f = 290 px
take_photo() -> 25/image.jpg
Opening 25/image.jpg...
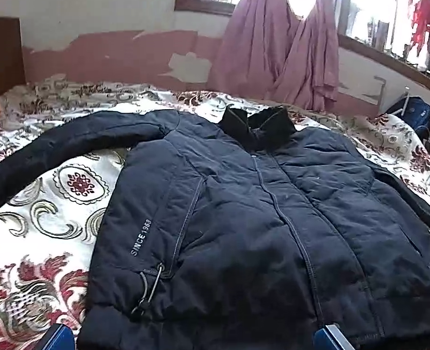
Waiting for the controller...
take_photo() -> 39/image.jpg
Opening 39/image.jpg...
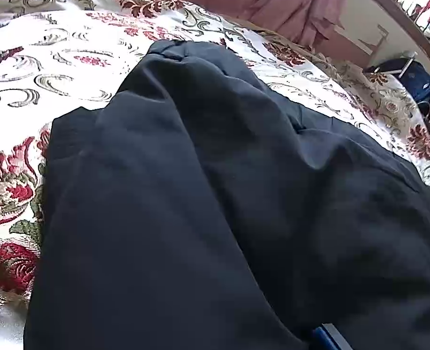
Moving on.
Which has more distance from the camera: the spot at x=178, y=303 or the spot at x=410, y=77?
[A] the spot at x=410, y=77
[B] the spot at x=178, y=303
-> [A] the spot at x=410, y=77
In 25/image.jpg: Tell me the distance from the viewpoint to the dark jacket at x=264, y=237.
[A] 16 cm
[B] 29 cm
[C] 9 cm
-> [B] 29 cm
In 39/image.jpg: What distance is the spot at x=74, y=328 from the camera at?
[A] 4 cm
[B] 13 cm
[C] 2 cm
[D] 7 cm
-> [D] 7 cm
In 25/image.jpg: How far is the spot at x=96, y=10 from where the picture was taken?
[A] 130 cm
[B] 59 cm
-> [A] 130 cm
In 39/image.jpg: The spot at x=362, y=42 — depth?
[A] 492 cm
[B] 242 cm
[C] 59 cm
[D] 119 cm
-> [D] 119 cm
